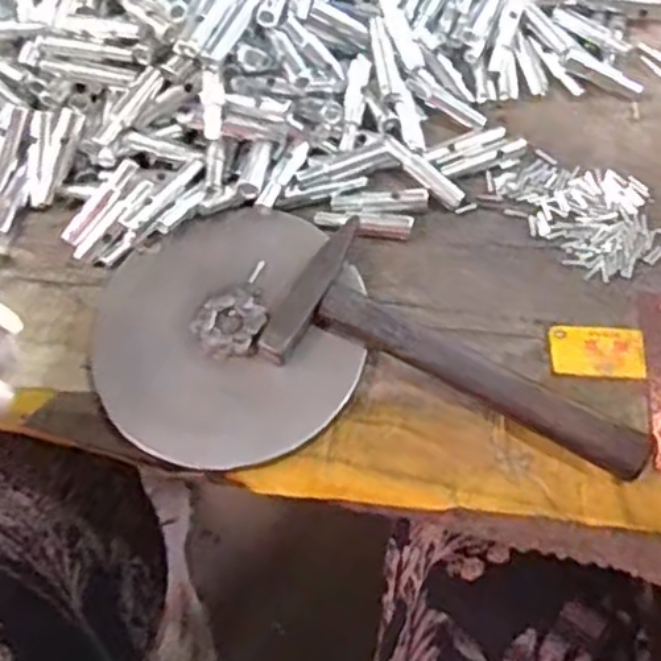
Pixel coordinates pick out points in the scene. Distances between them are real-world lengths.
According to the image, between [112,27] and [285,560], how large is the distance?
2.187 feet

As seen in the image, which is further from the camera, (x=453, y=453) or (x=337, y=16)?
(x=337, y=16)

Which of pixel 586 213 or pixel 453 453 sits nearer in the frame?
pixel 453 453

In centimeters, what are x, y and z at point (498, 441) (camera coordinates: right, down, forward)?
(7.6, 4.7, 36.8)

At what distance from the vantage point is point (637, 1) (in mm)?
444

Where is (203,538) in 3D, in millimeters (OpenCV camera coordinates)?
(-137, 221, 959)

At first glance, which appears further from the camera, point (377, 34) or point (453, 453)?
point (377, 34)

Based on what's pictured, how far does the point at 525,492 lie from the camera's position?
0.360 m

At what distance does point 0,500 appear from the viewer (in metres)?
0.468

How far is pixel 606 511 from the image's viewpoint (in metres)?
0.356

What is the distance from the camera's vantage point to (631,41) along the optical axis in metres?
0.443

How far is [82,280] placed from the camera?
1.330 ft

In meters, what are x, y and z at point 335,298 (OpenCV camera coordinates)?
(0.003, -0.017, 0.376)

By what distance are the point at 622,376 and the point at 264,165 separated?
20.5 cm

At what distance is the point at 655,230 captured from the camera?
404mm

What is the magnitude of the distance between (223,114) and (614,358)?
23.0 centimetres

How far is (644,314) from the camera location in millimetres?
389

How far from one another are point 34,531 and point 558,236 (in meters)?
0.325

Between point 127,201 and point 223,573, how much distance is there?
0.628 metres

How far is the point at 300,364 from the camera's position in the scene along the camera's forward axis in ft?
1.234

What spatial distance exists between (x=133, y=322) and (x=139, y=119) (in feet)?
0.351
